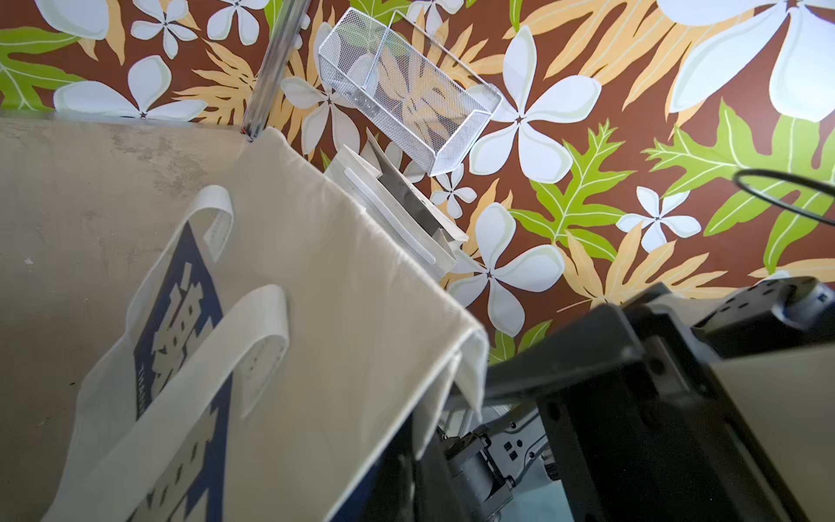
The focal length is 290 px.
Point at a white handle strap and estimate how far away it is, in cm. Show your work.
Pixel: (352, 176)
Opposite edges: (345, 169), (433, 264)
Size in pixels = √((433 - 345)² + (264 - 169)²) = 129 px
True size ≈ 15.1 cm
Distance from the camera = focal length · true size / size in pixels = 290 · 15.1 / 129 = 33.9 cm
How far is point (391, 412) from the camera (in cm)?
6.9
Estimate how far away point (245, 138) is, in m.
0.702
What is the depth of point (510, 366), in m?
0.103
